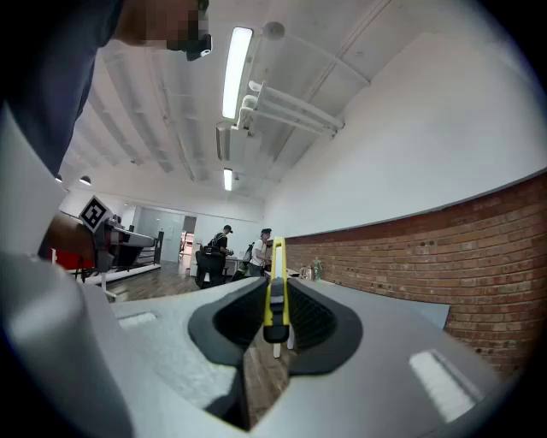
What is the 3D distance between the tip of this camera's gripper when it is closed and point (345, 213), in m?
1.37

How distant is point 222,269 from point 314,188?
6.551ft

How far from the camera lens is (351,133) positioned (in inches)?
48.84

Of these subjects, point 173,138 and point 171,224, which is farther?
point 171,224

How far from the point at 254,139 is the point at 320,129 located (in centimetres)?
95.4

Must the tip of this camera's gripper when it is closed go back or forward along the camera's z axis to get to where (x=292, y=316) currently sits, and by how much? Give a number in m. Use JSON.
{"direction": "back", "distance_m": 0.017}

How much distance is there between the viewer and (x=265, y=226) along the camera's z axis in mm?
4193

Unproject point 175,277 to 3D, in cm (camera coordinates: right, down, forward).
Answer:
(-265.5, 158.0, 270.7)

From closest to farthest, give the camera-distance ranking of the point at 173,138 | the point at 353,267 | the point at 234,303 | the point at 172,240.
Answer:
1. the point at 234,303
2. the point at 353,267
3. the point at 173,138
4. the point at 172,240

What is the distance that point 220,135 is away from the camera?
174.4 cm

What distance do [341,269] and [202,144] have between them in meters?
3.54

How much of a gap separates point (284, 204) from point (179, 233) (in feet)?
13.47

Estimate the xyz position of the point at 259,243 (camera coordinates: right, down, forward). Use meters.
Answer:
(-0.313, 0.466, 2.278)

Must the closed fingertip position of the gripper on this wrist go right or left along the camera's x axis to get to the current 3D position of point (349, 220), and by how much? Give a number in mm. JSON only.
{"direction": "right", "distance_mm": 744}

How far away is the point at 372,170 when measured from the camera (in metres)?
0.99

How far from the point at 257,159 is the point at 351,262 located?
8.973 ft

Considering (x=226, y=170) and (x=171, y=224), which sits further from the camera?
(x=171, y=224)

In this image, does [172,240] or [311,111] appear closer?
[311,111]

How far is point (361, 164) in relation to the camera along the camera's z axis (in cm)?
111.6

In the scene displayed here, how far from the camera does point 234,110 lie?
141.4 centimetres

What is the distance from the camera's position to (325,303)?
0.215ft

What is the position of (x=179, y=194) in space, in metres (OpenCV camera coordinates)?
(-3.372, -0.786, 3.812)

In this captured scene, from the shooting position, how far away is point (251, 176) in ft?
11.31

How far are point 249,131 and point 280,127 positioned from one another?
614 mm

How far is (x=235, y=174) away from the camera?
3.21 m

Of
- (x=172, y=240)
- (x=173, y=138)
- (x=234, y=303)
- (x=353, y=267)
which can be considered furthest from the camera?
(x=172, y=240)

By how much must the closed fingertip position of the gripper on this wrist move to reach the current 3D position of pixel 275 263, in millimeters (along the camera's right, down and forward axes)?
(6, -10, 12)
